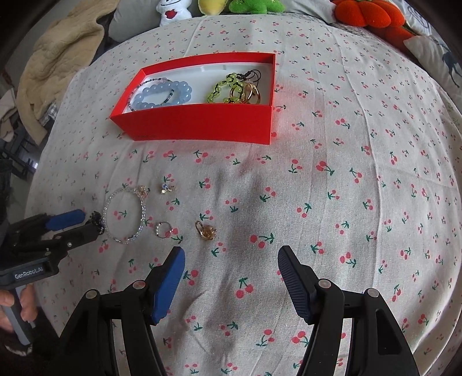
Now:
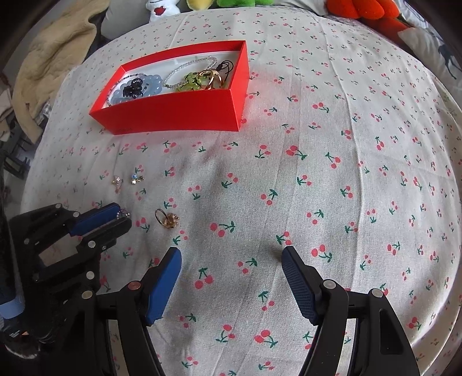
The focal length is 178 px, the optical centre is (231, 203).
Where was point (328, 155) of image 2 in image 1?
[351, 170]
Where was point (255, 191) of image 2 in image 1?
[291, 205]
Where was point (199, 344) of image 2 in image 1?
[240, 350]
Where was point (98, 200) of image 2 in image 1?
[121, 209]
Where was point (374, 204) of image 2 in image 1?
[390, 214]
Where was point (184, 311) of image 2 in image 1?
[225, 320]
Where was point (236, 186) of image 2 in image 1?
[274, 200]
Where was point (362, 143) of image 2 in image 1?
[379, 158]
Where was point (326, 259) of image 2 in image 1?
[351, 265]
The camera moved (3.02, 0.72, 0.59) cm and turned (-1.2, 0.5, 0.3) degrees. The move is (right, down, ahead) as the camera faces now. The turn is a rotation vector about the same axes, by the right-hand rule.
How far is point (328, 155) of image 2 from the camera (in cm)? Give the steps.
Match in image 1: (351, 170)
Lens distortion: too large to triangulate
Depth by eye ≈ 14.0 cm
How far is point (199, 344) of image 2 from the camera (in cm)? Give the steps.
Match in image 1: (240, 350)
Lens distortion: too large to triangulate
Depth by eye ≈ 10.1 cm
